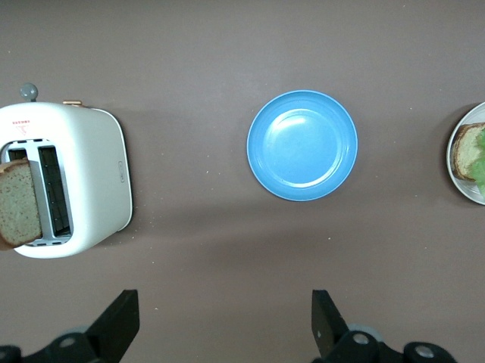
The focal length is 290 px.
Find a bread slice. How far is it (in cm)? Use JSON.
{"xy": [20, 230], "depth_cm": 37.8}
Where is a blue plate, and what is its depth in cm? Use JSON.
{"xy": [301, 138], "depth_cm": 54.2}
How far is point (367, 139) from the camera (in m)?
0.548
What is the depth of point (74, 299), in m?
0.602
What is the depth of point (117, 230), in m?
0.542
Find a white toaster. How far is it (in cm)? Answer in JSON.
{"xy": [71, 144], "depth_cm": 39.9}
